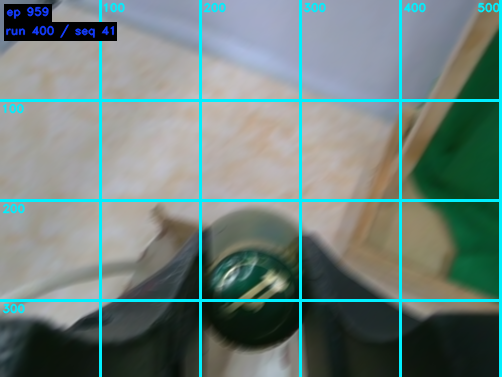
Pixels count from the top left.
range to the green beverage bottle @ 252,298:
88 millimeters
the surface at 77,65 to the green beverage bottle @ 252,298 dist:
673 millimeters
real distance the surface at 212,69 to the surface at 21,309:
418 millimeters
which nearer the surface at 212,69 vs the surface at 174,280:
the surface at 174,280
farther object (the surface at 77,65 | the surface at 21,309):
the surface at 77,65
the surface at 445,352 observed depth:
32 millimeters
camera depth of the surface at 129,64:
665 millimeters
